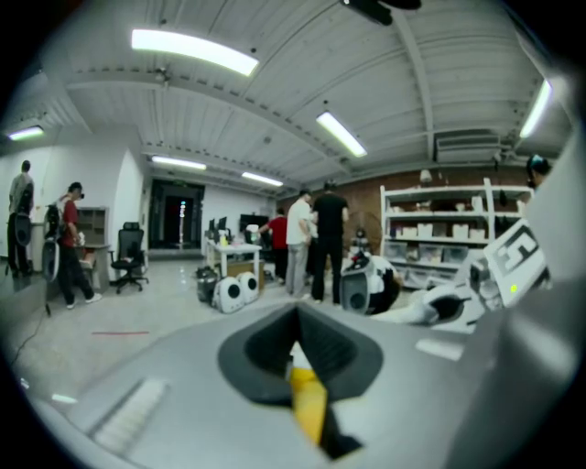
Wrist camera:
Prompt: Based on this photo, what's the distance between the spot at (289, 167) and the spot at (192, 152)? Answer in feet. Return JSON.
Response: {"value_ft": 8.4}

Prompt: Please report the distance between the lens and the spot at (192, 152). Answer in feet. Return JSON.
Response: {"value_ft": 8.4}

Prompt: Given the spot at (346, 153) and the spot at (289, 167), return the one farther from the camera. Return JSON.
Response: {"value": "spot at (289, 167)"}

Prompt: Find the real distance, not the image one, between the spot at (346, 153) and the spot at (298, 242). Answer in feet. Return JSON.
Response: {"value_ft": 7.5}

Prompt: Estimate the true distance between the spot at (199, 224) and the spot at (300, 285). Answer in feet. Return JSON.
Response: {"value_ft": 13.6}

Prompt: Is the spot at (203, 200) in excess of 30 feet from the lens? Return JSON.
Response: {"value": false}

